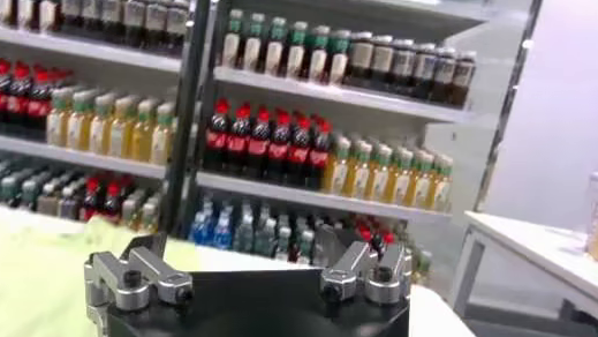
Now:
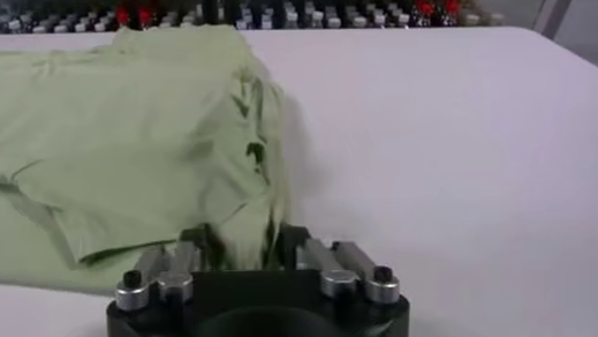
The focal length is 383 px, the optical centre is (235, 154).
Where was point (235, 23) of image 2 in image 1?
[195, 216]
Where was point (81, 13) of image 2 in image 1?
[54, 172]
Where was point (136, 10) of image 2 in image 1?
[107, 183]
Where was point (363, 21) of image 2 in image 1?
[311, 235]
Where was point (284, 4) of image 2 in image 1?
[242, 205]
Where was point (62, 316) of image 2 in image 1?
out of view
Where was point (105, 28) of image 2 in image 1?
[73, 192]
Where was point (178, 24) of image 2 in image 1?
[142, 204]
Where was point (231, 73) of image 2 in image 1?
hidden
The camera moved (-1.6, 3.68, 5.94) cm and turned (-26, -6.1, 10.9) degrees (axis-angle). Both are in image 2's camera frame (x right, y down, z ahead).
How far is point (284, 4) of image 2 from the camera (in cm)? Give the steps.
In image 1: (242, 205)
Lens distortion: small
Without the rotation = (242, 205) rotated by (26, 6.1, -10.9) degrees = (277, 21)
Disparity in y = 21 - 4 = 17 px
Pixels from centre = 21 - 154 = -133 px
Depth = (focal length · move down - pixels from centre · move ahead) / disparity = (383 · 3.68 - (-133) · 5.94) / 17 = (1409.44 - (-790.02)) / 17 = 2199.46 / 17 = 129.4 cm
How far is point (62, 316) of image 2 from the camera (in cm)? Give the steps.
In image 1: out of view, so can't triangulate
Depth by eye ≈ 20.6 cm
